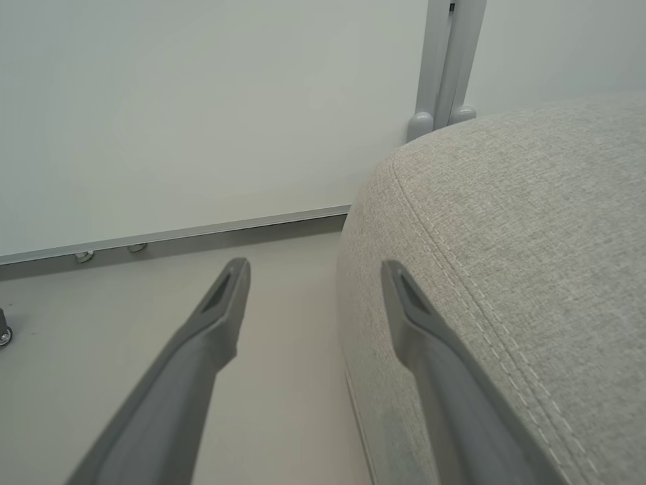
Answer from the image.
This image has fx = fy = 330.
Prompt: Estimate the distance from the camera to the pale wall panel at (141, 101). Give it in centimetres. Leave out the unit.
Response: 43.9

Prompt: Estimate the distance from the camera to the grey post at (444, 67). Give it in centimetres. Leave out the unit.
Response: 48.7

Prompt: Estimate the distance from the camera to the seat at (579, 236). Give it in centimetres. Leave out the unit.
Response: 15.2

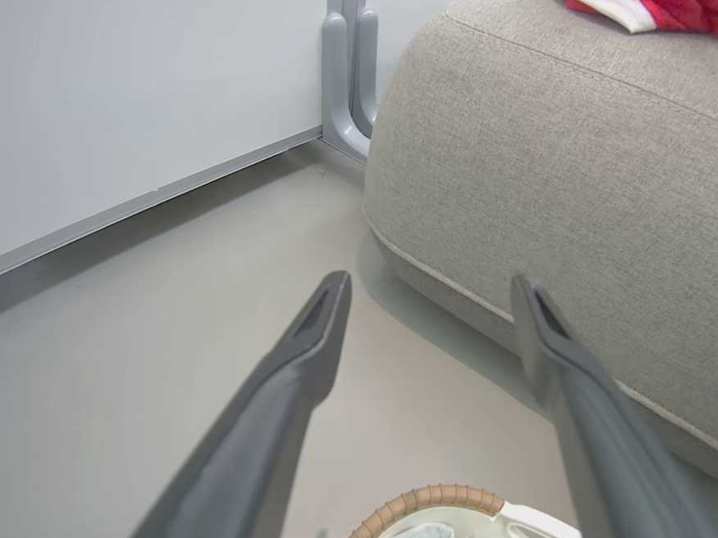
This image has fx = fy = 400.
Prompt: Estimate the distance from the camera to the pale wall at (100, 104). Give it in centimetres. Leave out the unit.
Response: 40.6

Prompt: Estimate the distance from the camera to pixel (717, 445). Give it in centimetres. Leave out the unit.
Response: 28.1

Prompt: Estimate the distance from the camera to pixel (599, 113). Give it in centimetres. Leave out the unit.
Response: 23.9

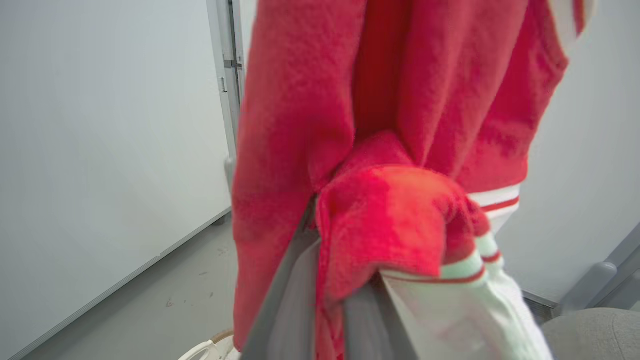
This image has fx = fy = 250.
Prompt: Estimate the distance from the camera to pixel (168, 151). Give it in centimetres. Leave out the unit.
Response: 54.9

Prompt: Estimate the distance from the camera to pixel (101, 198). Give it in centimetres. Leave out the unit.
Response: 45.8

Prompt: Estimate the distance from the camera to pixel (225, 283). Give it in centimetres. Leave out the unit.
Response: 65.3

